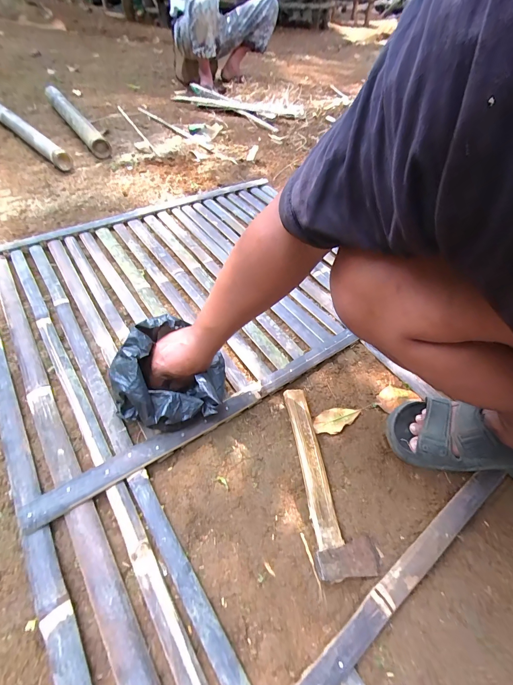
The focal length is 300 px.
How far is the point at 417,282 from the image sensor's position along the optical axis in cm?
26.0

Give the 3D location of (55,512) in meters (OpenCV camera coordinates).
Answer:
(-0.263, 0.221, 0.396)

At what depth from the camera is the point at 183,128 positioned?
1.384 meters

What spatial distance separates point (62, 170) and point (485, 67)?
1296mm

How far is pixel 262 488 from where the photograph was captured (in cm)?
45.5

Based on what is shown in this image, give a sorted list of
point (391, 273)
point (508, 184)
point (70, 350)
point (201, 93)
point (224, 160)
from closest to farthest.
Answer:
point (508, 184) < point (391, 273) < point (70, 350) < point (224, 160) < point (201, 93)

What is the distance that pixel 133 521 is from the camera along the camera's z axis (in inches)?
15.93

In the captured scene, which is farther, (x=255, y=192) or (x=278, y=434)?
(x=255, y=192)

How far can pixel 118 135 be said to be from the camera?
4.202ft

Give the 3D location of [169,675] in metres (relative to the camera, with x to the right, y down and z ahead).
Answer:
(-0.095, 0.363, 0.331)

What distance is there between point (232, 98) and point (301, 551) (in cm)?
212.0

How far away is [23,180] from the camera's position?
3.283 ft

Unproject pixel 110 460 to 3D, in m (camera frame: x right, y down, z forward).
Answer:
(-0.214, 0.172, 0.445)

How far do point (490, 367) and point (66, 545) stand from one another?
0.538 metres

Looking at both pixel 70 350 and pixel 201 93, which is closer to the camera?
pixel 70 350

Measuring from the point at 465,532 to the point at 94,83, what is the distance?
2.470m

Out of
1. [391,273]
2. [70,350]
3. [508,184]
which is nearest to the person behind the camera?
[508,184]

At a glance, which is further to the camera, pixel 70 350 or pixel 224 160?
pixel 224 160

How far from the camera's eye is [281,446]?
1.635ft

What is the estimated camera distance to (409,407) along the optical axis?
0.539 meters

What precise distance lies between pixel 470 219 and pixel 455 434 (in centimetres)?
43.7

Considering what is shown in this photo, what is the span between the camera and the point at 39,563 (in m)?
0.365

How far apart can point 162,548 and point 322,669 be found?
220mm
